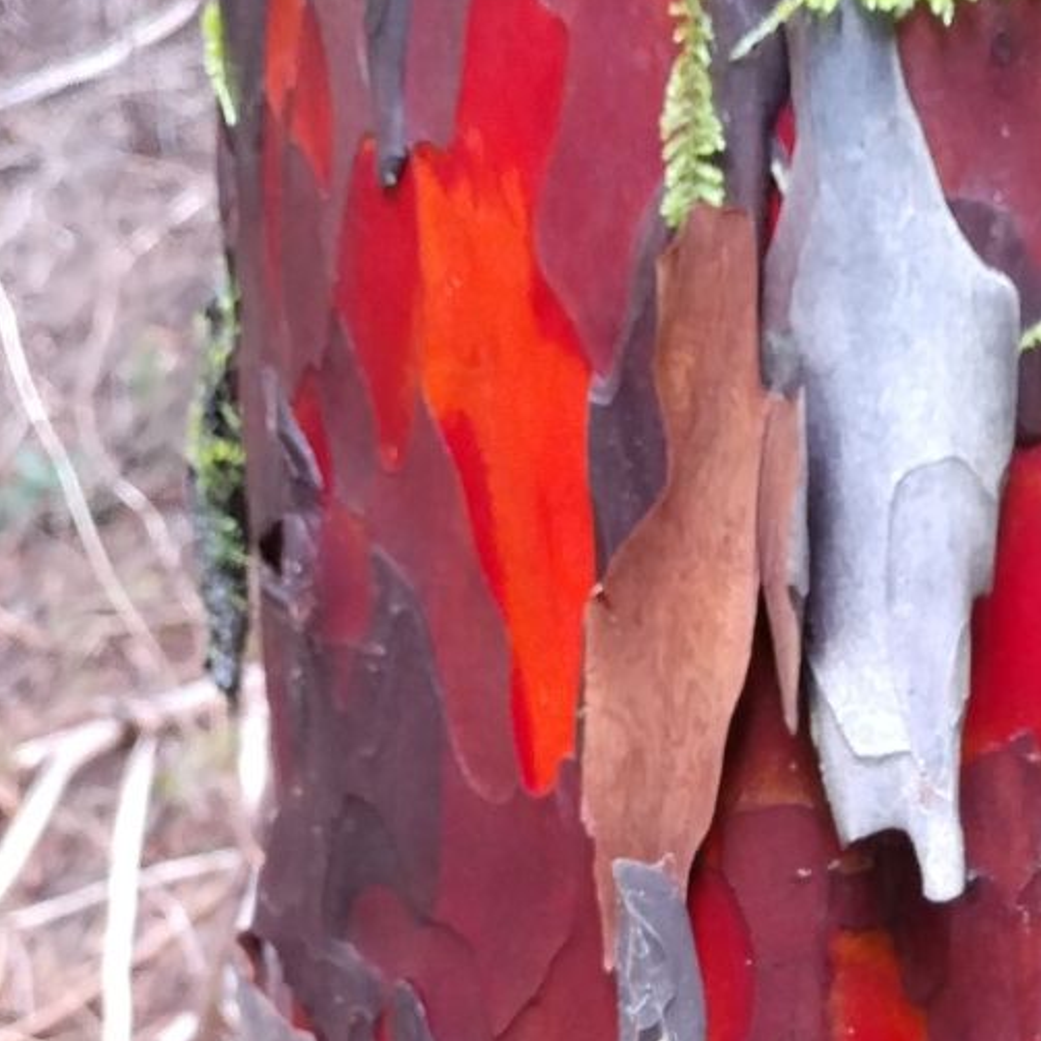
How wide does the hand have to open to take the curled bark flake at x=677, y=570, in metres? 0.018 metres
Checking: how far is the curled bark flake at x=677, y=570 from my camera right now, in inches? 14.6 inches
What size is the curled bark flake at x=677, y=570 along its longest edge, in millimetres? 93 millimetres
